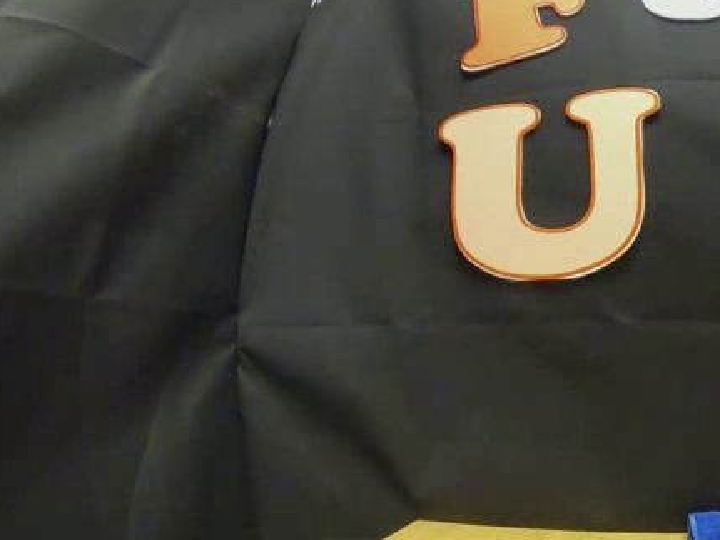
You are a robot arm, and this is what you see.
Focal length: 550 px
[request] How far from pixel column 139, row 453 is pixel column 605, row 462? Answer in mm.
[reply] 623 millimetres
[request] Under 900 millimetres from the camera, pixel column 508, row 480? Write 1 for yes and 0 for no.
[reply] 1
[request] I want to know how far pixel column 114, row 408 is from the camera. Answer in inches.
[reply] 23.8 inches
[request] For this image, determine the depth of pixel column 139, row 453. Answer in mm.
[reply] 618 millimetres
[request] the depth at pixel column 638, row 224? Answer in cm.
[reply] 63.5 centimetres
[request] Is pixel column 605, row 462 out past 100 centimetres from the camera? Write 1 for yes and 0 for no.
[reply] 0
